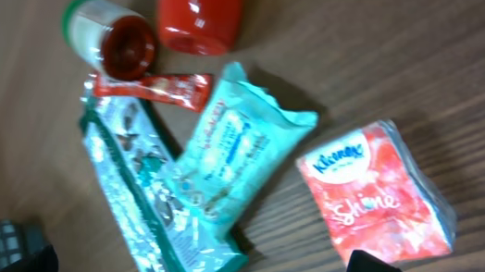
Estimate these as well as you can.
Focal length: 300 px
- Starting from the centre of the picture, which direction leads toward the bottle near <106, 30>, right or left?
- left
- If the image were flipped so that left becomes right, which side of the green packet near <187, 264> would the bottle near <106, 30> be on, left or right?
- right
